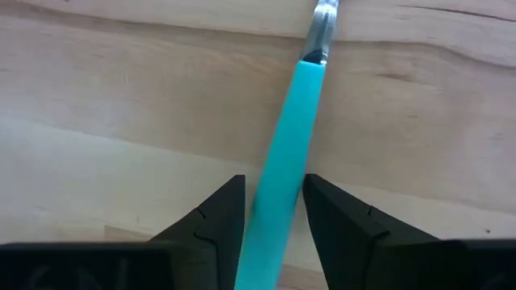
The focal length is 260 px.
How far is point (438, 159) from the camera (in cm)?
9.7
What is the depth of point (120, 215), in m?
0.118
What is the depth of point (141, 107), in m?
0.105
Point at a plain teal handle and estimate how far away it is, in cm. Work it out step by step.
Position in the image: (266, 238)
Edge pixels: (263, 173), (301, 183)
Size in pixels = √((301 − 263)² + (183 − 173)²) = 39 px
Real size ≈ 1.4 cm
Distance = focal length × real size ÷ size in pixels = 260 × 1.4 ÷ 39 = 9.3 cm
